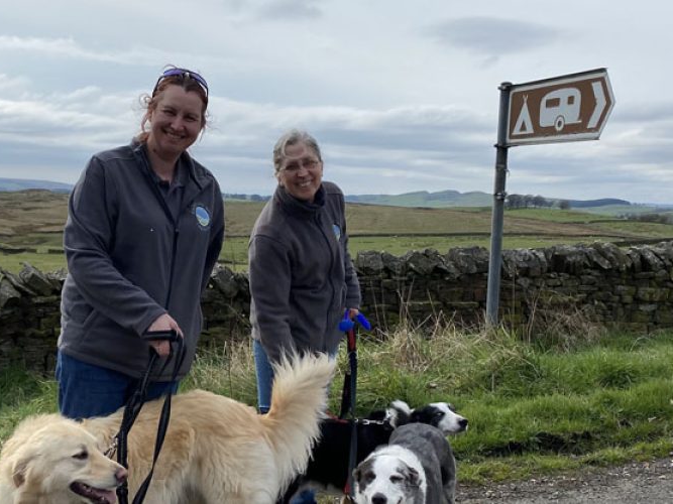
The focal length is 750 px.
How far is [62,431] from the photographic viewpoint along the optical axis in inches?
108

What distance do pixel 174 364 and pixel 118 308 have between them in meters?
0.45

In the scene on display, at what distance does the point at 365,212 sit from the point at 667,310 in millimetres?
20502

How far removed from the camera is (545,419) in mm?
6216

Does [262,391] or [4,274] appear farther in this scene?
[4,274]

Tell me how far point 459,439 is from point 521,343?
243cm

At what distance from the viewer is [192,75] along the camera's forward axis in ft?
10.3

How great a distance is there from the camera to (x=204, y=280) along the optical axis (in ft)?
11.4

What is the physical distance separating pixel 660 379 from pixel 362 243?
1328 cm

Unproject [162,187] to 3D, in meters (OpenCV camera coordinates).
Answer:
(-0.75, -0.28, 3.16)

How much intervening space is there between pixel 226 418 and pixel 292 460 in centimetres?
41

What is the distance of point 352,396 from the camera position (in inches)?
187

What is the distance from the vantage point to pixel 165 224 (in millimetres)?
3097

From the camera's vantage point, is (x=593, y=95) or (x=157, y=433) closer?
(x=157, y=433)

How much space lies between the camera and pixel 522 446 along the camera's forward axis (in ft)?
19.2

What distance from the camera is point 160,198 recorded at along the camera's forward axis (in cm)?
312

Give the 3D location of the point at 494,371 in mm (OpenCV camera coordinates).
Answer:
(1457, 1118, 7232)

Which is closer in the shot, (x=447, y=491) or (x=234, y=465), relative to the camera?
(x=234, y=465)

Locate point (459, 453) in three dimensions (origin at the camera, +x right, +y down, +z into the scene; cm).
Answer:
(89, 149, 569)

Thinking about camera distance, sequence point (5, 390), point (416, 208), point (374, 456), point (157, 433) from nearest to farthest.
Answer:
point (157, 433) → point (374, 456) → point (5, 390) → point (416, 208)

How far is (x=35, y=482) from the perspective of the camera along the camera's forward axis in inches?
106

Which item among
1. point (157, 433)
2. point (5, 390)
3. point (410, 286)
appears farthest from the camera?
point (410, 286)

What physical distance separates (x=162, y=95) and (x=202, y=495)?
1.74 meters
